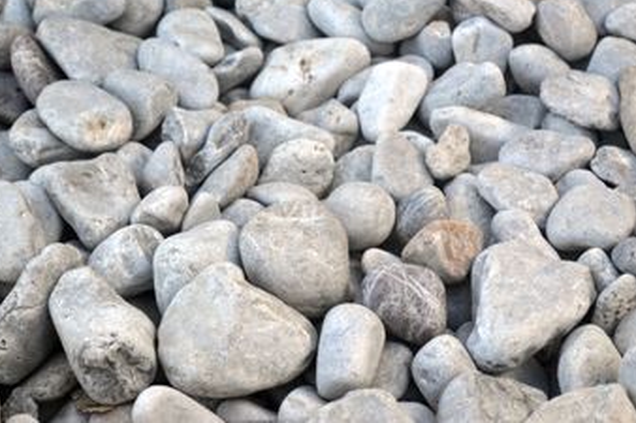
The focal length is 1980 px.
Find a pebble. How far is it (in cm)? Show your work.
Pixel: (228, 335)
Edges: (160, 328), (315, 348)
Span in pixels = √((315 - 160)² + (348 - 328)²) = 156 px
Real span ≈ 7.0 cm
Depth = focal length × real span / span in pixels = 1980 × 7.0 / 156 = 88.8 cm
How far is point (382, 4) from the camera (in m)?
1.094
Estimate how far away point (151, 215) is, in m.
0.958
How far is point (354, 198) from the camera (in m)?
0.970
